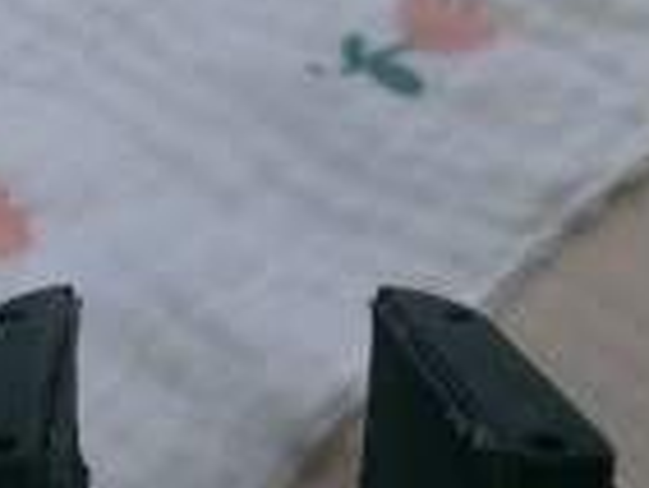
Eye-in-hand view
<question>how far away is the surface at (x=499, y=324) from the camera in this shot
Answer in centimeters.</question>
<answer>13.6 cm</answer>
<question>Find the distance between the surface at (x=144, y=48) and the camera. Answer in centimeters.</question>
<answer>15.5 cm</answer>
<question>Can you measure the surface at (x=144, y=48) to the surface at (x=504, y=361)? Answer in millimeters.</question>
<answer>89 mm</answer>
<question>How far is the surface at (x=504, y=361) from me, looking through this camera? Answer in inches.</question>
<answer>3.4 in</answer>
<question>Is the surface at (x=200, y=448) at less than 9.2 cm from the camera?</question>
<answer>No</answer>
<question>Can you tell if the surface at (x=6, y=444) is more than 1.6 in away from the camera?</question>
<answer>Yes</answer>
